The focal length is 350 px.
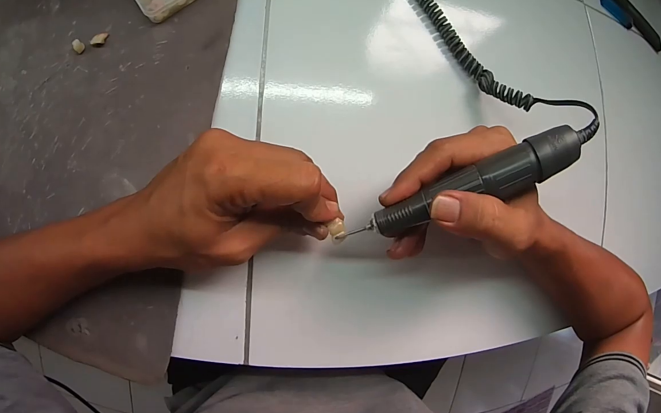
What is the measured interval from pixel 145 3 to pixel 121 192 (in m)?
0.16

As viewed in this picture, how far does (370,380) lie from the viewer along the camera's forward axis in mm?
401

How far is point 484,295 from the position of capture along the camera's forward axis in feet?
0.94

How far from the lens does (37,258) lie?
185mm

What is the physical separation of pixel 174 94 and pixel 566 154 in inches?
11.08

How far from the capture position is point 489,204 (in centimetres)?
18.3

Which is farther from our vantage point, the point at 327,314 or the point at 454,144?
the point at 327,314

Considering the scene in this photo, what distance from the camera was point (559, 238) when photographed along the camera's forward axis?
0.24 m

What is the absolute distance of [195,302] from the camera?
10.34 inches

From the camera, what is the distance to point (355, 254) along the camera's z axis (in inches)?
10.81

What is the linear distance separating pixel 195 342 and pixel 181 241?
128 millimetres

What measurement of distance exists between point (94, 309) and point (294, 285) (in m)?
0.17

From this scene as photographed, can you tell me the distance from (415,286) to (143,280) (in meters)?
0.22

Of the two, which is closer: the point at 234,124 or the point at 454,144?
the point at 454,144

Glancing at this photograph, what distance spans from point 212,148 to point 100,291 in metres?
0.18

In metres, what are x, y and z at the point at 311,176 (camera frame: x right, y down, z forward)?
(-0.010, -0.016, 0.181)

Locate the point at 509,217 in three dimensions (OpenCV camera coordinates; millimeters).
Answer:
(104, 10, 187)

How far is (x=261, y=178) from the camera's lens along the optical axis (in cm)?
17.5

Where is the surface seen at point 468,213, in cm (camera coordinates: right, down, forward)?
(7.7, 0.6, 18.6)

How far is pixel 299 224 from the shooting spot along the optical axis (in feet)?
0.74
